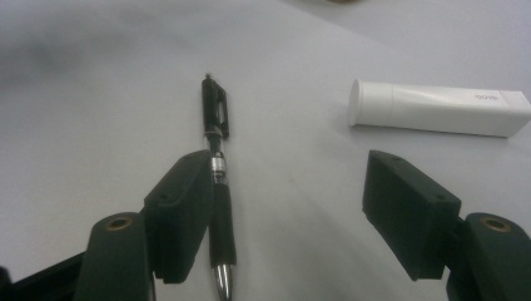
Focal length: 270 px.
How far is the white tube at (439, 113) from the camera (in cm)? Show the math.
Real size ≈ 2.5 cm
Edge pixels: (438, 131), (441, 86)
Apparent size = √((441 − 438)² + (131 − 86)²) = 45 px
Distance = focal length × real size ÷ apparent size = 270 × 2.5 ÷ 45 = 15.0 cm
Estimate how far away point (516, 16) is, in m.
0.230
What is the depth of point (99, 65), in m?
0.222
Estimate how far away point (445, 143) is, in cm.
15.3
